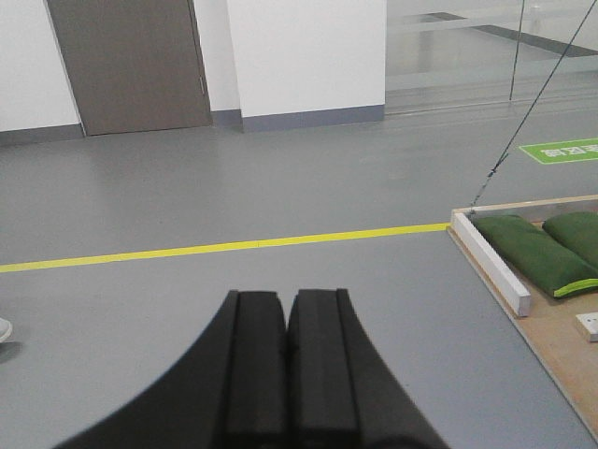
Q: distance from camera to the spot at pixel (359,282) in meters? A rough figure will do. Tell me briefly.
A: I'd say 1.5 m.
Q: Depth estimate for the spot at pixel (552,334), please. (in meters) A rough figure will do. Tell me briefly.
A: Depth: 1.2 m.
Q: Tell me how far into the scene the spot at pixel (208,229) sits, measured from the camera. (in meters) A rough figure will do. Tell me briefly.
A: Its depth is about 2.0 m.
